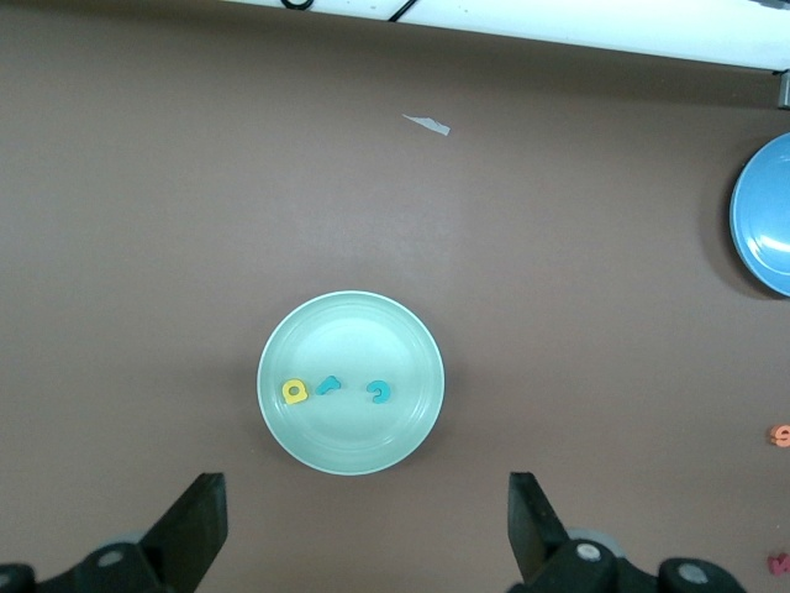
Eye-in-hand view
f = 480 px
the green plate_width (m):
0.197
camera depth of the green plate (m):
0.528
